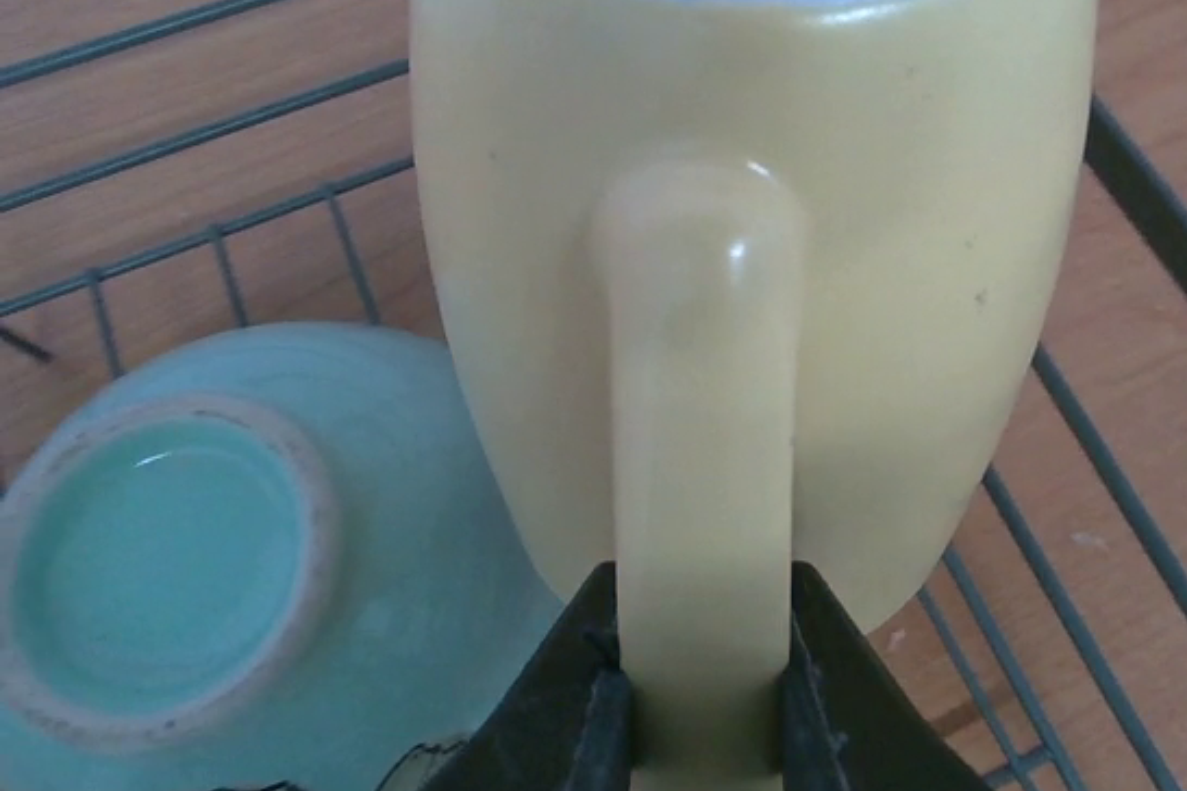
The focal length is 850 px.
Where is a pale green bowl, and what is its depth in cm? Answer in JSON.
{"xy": [268, 579], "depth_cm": 13.7}
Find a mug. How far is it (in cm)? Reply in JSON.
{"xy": [751, 35], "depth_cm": 5.8}
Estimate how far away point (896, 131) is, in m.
0.06
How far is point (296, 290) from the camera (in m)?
0.23
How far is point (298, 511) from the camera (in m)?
0.14
